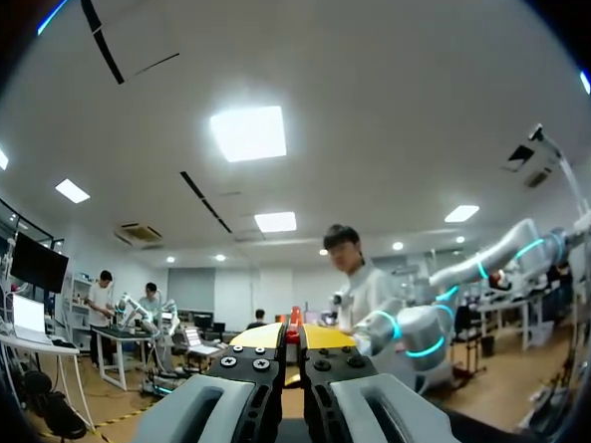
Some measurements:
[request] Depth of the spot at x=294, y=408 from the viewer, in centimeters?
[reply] ~175.6 cm
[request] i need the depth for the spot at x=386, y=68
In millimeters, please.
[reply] ~1152 mm
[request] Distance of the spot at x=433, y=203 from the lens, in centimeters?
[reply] ~302.6 cm
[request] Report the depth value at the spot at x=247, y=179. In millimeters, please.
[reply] ~2361 mm
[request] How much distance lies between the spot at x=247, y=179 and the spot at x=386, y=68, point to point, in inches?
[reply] ~72.3 in
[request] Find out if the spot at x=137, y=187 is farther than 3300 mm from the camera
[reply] No
